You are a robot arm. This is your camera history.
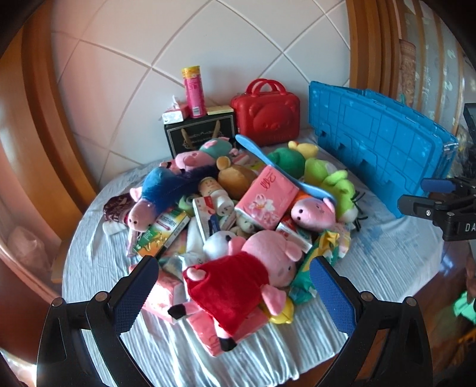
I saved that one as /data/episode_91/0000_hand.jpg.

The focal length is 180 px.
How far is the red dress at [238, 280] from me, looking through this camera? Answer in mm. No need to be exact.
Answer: 236 mm
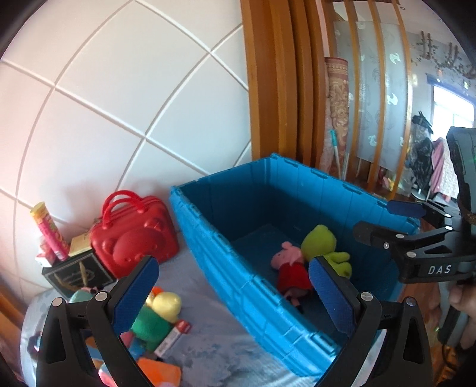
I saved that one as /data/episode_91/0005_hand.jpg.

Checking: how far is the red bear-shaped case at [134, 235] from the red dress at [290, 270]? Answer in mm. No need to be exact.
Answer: 482 mm
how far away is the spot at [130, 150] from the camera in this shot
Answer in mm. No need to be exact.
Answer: 553 mm
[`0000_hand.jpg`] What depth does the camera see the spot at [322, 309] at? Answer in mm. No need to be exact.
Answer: 292 mm
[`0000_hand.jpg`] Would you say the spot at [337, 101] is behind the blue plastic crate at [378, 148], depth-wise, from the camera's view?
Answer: yes
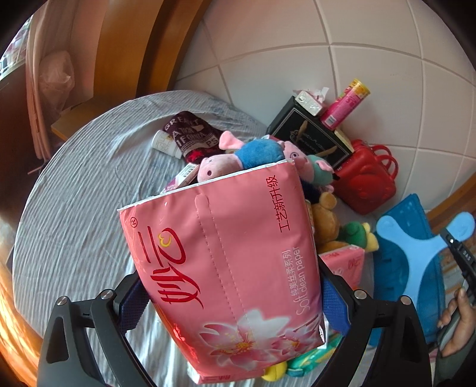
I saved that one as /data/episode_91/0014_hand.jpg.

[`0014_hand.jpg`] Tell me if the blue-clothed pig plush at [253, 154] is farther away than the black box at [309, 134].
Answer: no
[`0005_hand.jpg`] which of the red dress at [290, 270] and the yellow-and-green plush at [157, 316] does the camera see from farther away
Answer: the red dress
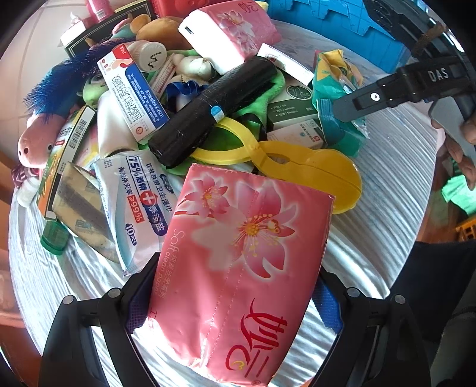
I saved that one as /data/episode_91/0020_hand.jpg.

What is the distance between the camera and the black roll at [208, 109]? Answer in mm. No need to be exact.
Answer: 142 mm
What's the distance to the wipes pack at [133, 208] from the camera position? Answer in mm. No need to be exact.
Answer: 121 mm
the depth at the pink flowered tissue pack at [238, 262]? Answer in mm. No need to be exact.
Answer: 79 mm
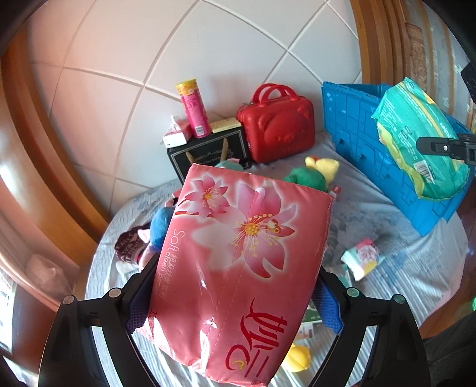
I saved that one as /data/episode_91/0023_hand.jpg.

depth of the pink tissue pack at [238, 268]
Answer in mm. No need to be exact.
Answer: 79 mm
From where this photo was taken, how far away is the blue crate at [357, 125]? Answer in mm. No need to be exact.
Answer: 430 mm
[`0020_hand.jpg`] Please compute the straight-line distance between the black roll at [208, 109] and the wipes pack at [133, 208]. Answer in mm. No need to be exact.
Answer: 100 mm
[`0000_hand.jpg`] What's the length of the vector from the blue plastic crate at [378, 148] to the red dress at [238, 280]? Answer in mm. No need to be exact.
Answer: 514 mm
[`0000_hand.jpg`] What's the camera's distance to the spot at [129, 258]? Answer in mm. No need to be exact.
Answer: 422 mm
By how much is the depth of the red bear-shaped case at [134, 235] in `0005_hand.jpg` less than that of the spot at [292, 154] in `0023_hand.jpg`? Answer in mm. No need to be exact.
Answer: 202 mm
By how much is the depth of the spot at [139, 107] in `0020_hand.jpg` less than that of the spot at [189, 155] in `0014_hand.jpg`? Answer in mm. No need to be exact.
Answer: 222 mm
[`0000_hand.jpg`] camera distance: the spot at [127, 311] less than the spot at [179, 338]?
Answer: yes
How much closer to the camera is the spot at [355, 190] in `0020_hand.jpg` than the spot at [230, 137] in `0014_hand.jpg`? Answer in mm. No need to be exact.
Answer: 246 mm
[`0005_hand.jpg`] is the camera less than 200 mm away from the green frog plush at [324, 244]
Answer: no
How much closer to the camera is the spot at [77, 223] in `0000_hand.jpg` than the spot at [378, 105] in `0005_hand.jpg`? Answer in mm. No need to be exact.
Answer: 186 mm
